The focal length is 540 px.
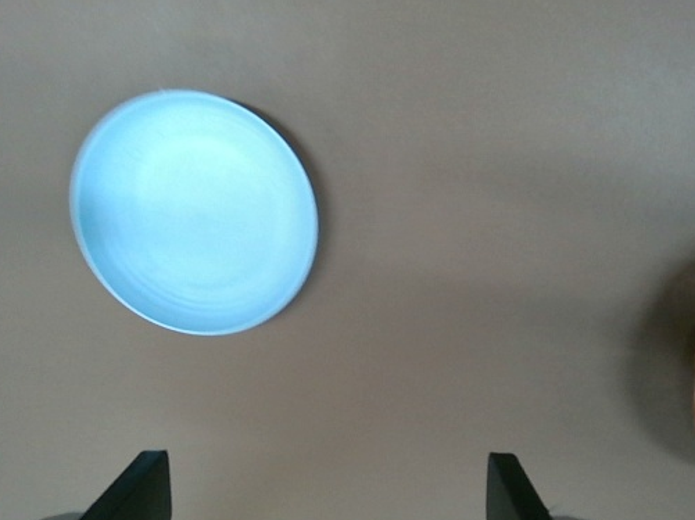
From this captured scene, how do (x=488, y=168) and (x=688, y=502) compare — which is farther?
(x=688, y=502)

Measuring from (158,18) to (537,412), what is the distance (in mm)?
464

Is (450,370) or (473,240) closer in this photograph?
(473,240)

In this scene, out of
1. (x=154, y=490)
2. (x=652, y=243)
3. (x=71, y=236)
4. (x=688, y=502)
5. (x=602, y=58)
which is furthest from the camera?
(x=688, y=502)

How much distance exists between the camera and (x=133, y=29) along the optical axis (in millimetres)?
422

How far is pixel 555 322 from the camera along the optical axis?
465mm

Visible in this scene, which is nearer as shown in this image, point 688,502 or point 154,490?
point 154,490

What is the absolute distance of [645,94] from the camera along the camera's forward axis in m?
0.407

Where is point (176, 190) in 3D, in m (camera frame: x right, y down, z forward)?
(-0.141, -0.057, 0.451)

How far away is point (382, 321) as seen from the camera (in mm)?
477

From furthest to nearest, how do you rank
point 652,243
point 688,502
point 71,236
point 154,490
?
1. point 688,502
2. point 71,236
3. point 652,243
4. point 154,490

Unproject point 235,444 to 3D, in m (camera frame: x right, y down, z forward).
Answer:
(-0.110, 0.182, 0.526)

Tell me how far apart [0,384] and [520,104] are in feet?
1.780

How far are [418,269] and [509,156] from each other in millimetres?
119

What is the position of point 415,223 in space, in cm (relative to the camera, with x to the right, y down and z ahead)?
(5.7, -3.0, 44.9)

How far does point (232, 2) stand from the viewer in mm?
412

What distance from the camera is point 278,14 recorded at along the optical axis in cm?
41.2

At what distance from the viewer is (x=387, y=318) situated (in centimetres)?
47.5

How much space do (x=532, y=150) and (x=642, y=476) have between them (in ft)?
1.108

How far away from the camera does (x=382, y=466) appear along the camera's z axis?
1.708ft

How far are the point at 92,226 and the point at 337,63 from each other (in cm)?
24.0

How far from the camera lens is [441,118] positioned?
424mm

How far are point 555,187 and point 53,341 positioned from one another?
0.471m
